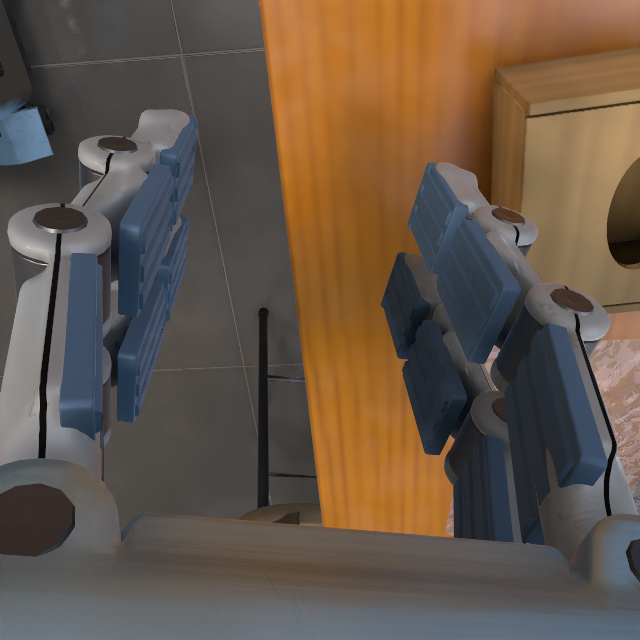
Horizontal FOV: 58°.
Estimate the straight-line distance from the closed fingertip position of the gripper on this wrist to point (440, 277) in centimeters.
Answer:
3.6

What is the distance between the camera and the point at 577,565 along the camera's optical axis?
0.06 meters

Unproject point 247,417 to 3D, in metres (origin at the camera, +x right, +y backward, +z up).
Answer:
(-0.216, -1.713, -0.290)

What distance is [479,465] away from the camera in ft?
0.36

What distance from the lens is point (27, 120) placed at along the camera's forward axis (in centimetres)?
109.3

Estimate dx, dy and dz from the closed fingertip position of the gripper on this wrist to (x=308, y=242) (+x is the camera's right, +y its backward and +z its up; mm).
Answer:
(-3, -232, 34)

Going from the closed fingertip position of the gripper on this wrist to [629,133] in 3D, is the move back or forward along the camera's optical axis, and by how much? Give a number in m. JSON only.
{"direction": "forward", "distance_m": 0.115}

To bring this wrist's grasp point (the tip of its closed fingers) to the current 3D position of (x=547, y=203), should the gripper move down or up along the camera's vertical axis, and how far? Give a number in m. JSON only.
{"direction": "up", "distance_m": 0.040}

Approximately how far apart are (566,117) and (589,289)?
0.10 m

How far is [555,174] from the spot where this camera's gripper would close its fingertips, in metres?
0.18

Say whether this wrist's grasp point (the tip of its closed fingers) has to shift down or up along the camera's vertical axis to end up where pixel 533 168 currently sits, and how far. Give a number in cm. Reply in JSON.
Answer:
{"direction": "up", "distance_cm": 5.5}

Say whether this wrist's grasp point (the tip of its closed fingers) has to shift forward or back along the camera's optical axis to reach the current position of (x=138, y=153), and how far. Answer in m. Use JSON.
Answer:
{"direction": "back", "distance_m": 0.032}

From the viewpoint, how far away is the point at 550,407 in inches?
3.32

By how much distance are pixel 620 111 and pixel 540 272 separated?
86 millimetres

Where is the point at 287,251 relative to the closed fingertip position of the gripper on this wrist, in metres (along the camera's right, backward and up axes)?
(-0.073, -1.235, 0.148)

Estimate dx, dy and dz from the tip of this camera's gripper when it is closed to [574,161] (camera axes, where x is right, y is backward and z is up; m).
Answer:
(0.125, -0.123, 0.058)

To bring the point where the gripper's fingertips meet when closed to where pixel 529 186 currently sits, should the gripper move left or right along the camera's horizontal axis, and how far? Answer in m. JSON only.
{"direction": "right", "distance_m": 0.106}

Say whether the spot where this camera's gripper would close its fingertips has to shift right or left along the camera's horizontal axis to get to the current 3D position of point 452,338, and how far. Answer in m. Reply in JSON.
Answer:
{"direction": "right", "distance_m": 0.037}

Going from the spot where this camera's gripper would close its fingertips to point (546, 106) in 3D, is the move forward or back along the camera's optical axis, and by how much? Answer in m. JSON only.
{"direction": "forward", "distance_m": 0.109}

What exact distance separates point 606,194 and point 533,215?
35 millimetres
